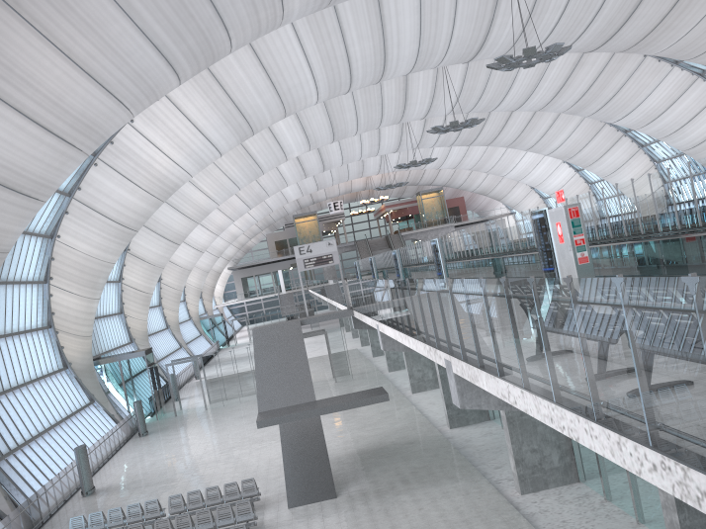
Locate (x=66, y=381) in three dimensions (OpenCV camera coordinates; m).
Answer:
(-14.42, 5.88, 44.71)

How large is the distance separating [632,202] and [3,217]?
1910cm

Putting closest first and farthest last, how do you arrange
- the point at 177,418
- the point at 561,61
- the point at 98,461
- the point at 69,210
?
the point at 98,461 < the point at 69,210 < the point at 177,418 < the point at 561,61

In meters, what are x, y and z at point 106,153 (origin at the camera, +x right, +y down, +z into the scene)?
(-11.64, -5.24, 41.68)

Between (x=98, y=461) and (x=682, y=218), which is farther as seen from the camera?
(x=98, y=461)

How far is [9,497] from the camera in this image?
98.1ft

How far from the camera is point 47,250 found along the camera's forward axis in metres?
42.8

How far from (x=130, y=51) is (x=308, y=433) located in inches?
524

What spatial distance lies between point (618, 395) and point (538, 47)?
4696 cm

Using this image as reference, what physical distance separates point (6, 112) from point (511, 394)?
2084cm

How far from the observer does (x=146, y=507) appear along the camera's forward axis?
25.8 metres

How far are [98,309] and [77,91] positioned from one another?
3153 cm

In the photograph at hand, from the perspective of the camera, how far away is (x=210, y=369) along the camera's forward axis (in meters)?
50.9

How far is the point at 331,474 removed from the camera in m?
26.5

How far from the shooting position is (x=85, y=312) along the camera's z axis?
152 feet

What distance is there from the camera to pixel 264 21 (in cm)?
2994

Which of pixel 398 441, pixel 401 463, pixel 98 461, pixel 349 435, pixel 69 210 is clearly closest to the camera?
pixel 401 463

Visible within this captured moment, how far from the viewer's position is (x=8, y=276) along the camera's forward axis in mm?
38218

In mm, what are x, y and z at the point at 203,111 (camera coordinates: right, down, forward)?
(-7333, -7515, 43083)

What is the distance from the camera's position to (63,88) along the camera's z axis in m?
26.0

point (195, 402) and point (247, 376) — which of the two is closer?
point (247, 376)

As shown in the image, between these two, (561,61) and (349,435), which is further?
(561,61)

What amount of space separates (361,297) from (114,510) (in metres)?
9.49
